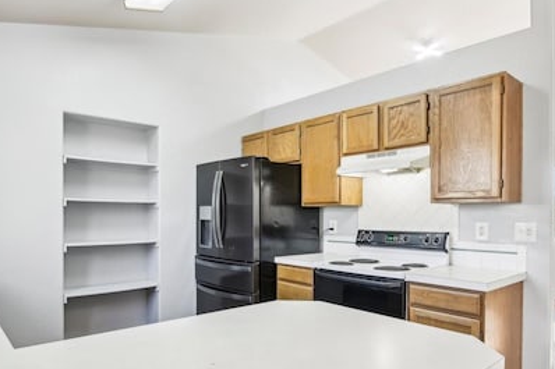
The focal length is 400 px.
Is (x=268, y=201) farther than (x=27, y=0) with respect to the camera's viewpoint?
Yes

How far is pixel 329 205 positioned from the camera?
3608 mm

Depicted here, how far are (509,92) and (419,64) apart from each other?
0.82 metres

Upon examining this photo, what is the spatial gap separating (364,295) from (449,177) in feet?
3.15

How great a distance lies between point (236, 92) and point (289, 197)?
1.42 m

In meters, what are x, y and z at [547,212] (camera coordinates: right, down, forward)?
(1.65, 0.18, 2.50)

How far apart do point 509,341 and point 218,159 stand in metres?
2.97

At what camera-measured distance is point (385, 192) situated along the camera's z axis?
11.0 ft

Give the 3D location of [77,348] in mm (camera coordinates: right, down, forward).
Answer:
(-530, 437, 1023)

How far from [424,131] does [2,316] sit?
10.9ft

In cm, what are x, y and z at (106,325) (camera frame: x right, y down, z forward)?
(-158, 131, 360)

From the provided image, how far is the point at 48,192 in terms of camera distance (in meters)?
3.12

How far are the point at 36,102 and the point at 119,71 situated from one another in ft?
2.42

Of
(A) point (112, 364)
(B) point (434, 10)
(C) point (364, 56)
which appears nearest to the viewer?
(A) point (112, 364)

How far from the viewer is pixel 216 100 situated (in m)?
4.23

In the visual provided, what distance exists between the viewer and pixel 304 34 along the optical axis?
4512mm

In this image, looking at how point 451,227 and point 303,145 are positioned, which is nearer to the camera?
point 451,227

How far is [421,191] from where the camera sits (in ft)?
10.2

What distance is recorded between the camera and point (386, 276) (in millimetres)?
2549

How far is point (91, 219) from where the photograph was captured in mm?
3566

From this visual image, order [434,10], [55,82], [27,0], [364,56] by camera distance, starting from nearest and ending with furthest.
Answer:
[27,0], [55,82], [434,10], [364,56]

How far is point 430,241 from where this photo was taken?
2.97 m

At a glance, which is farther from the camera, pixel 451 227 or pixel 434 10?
pixel 434 10
